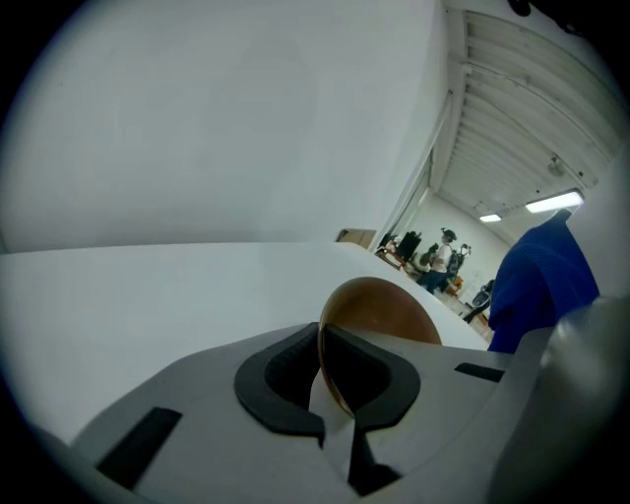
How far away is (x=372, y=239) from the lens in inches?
49.83

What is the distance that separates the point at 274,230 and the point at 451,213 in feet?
17.492

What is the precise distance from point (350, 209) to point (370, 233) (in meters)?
0.512

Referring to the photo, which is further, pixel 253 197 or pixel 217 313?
pixel 253 197

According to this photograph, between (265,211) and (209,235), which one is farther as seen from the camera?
(265,211)

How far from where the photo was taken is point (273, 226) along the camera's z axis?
410 mm

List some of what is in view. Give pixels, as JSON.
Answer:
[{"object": "bowl", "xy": [379, 304]}]

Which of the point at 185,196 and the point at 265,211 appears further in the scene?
the point at 265,211

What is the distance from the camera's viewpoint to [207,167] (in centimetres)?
20.4

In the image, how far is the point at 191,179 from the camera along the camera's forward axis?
0.195m

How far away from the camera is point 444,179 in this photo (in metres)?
3.100

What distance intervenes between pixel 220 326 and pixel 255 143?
306 mm

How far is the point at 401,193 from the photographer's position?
121.6cm

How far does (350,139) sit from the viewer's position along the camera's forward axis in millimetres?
405

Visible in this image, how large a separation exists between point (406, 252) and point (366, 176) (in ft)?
10.909

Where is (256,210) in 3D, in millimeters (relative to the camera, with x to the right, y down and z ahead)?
(-149, -97, 338)

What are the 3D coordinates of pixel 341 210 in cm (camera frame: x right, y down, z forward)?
(10.0, -17.5, 63.0)

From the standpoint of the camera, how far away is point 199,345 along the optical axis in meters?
0.091
